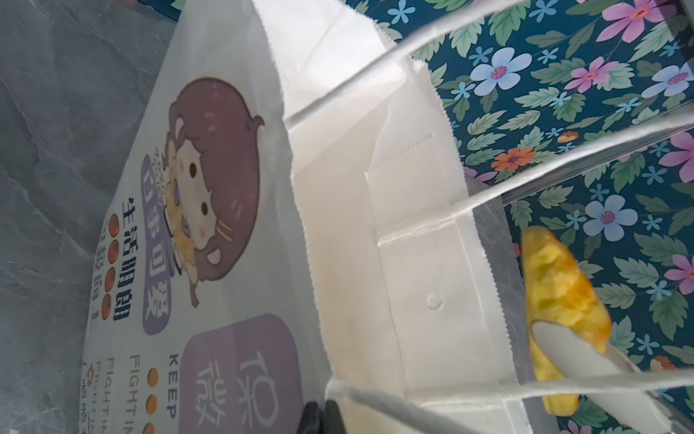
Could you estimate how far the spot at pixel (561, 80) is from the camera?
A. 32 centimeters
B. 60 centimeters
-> B
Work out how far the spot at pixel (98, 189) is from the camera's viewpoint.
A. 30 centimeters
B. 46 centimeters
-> A
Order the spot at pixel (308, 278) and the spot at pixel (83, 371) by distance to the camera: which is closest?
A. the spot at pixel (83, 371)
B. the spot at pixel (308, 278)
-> B
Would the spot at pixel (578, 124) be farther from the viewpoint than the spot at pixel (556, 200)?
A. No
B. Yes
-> A
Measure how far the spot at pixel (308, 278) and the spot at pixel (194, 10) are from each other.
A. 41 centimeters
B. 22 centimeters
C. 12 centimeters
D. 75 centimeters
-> C
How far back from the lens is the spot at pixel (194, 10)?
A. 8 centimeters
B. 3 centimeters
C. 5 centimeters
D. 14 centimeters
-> D
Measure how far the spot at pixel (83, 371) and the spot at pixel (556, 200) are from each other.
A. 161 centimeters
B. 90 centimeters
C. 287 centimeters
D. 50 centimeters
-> B
